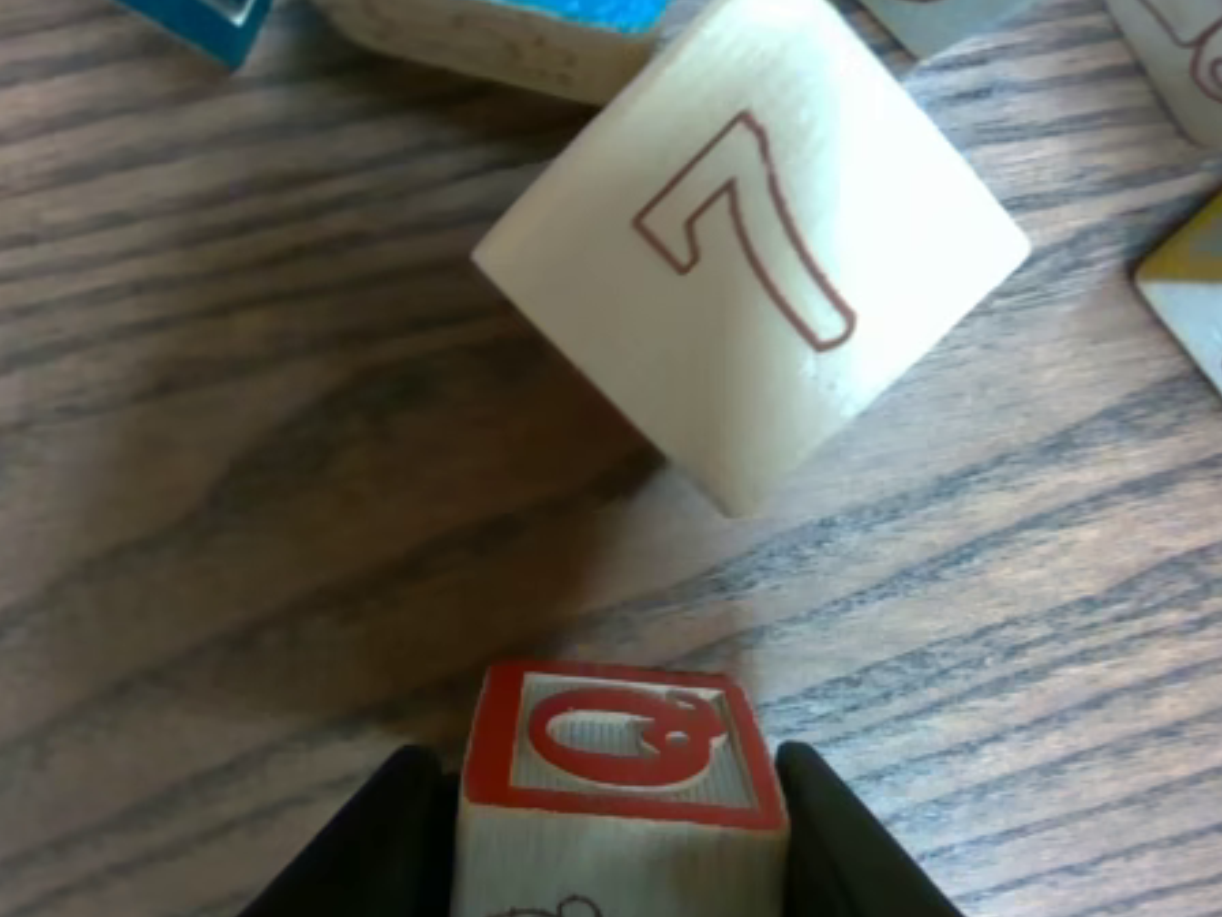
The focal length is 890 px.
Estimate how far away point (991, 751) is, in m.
0.11
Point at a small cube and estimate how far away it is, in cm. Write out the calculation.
Pixel: (623, 831)
Endpoints: (459, 817), (784, 817)
Apparent span = 784 - 459 = 325 px
Physical span ≈ 2.7 cm
Depth = focal length · physical span / apparent span = 890 · 2.7 / 325 = 7.4 cm
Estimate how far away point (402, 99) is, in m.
0.09
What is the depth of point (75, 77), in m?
0.09
